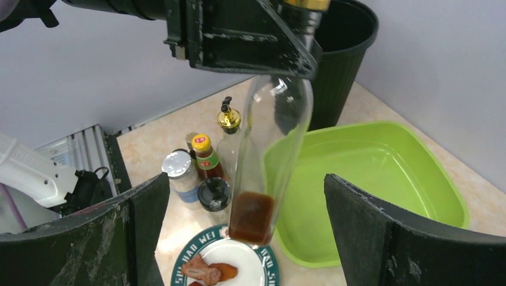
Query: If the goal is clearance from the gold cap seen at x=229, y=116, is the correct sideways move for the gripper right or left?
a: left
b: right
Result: b
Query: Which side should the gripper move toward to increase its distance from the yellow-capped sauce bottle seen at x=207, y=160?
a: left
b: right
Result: b
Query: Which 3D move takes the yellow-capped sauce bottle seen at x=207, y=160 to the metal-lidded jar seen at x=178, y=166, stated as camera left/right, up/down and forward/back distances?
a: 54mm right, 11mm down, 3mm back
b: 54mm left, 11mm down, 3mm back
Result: b
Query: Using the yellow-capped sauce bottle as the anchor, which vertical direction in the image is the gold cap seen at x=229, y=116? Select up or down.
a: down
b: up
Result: b
